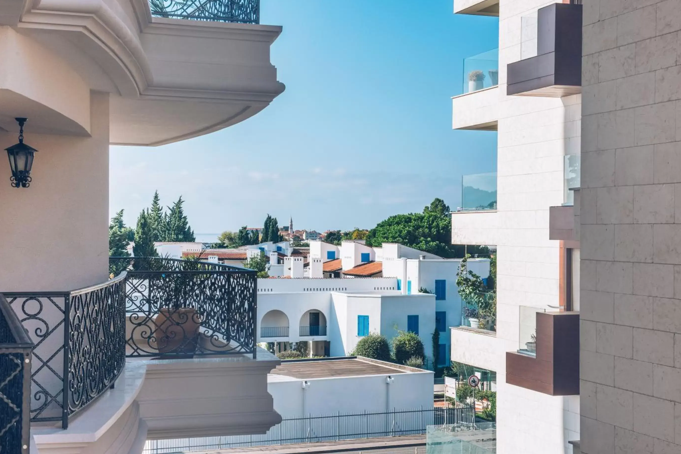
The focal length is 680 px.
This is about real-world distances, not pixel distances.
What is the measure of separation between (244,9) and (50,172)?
8.01 feet

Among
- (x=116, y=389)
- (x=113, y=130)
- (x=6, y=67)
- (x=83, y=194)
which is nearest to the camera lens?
(x=6, y=67)

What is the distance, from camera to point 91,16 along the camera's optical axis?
4.33 metres

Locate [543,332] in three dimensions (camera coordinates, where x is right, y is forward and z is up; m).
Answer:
(2.57, 8.63, -1.34)

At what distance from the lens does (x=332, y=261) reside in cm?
5425

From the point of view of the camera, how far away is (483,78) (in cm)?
1245

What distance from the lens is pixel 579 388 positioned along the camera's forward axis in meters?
8.38

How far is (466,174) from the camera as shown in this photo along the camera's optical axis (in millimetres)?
12167

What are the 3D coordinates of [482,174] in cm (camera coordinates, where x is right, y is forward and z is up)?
(247, 1186, 91)

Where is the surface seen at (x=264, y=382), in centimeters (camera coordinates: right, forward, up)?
(-73, 650, -149)

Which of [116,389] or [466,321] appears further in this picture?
[466,321]

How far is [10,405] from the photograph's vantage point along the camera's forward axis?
2.61 meters

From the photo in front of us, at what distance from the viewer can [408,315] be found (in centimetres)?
3530

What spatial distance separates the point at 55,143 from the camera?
6.25 m

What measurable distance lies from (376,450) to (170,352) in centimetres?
1583

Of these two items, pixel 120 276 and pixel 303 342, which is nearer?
pixel 120 276

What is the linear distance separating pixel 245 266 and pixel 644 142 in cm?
4405

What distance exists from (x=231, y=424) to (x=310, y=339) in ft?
104

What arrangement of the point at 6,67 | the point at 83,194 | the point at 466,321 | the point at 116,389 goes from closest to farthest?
the point at 6,67, the point at 116,389, the point at 83,194, the point at 466,321

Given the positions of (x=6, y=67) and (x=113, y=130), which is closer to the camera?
(x=6, y=67)

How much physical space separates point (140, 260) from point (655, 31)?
26.6ft

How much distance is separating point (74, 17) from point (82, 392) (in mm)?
2377

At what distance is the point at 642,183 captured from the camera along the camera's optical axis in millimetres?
5184
